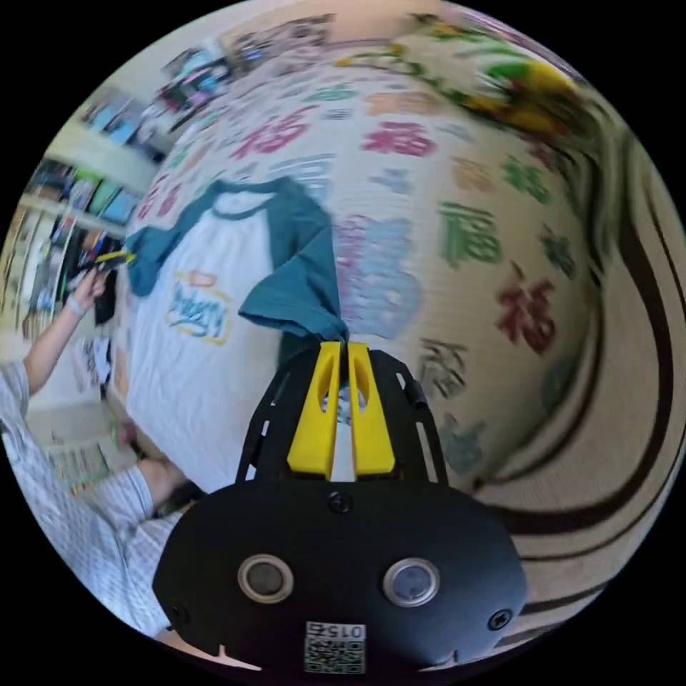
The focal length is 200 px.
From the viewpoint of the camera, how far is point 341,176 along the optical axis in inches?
9.51

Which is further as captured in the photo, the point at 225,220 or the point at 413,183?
the point at 225,220

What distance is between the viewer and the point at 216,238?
28.4 cm

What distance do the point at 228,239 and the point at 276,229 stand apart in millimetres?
101

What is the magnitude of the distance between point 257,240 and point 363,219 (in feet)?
0.523

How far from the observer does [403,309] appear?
22.7 centimetres

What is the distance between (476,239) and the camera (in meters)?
0.208

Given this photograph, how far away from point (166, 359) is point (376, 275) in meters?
0.430

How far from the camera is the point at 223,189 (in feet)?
0.934

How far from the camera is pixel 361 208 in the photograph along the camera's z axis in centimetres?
23.5

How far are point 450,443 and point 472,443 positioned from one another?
0.032 m

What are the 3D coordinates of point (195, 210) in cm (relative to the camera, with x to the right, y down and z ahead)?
(-32.2, -29.7, 29.8)

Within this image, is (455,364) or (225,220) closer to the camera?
(455,364)

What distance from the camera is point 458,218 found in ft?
0.694

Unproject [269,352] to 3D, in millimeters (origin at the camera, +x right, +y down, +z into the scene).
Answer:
(-102, 5, 258)

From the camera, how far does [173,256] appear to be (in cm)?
31.8

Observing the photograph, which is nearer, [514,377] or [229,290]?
[514,377]

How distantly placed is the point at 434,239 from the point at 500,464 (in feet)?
1.045

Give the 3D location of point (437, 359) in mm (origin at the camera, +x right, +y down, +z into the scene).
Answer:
(108, 12, 220)

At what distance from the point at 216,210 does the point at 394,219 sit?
0.333 meters

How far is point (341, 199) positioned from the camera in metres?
0.240
